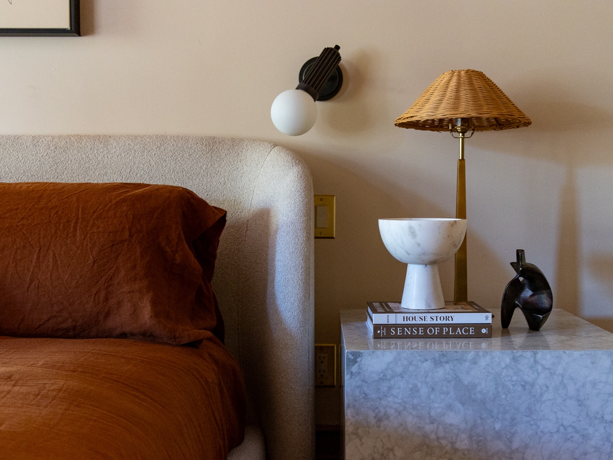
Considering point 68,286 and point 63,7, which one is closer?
point 68,286

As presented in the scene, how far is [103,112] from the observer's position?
1307 mm

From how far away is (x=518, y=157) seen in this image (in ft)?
4.25

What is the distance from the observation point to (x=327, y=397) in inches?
52.0

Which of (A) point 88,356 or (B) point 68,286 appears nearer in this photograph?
(A) point 88,356

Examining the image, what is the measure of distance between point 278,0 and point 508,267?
874mm

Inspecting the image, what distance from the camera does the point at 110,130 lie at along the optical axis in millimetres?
1310

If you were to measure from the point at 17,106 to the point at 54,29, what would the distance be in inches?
8.4

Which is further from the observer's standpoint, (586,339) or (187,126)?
(187,126)

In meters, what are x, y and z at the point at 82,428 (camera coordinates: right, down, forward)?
(-0.24, 0.21, 0.55)

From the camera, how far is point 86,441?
53 centimetres

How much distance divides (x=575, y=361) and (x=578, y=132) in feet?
2.18

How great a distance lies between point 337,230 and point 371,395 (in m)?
0.52

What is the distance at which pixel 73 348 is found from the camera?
79cm

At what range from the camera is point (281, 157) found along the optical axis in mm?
1157

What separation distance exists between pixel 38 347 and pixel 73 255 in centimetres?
17

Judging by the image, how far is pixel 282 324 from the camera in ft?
3.34

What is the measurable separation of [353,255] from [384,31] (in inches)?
21.8

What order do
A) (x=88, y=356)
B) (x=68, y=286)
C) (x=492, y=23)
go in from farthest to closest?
(x=492, y=23), (x=68, y=286), (x=88, y=356)

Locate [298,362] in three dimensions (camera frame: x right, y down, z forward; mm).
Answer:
(-15, 257, 1010)

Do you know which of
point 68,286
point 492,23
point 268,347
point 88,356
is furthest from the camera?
point 492,23

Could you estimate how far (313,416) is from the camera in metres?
1.05

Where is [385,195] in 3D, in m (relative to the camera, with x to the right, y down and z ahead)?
(0.20, -0.09, 1.30)
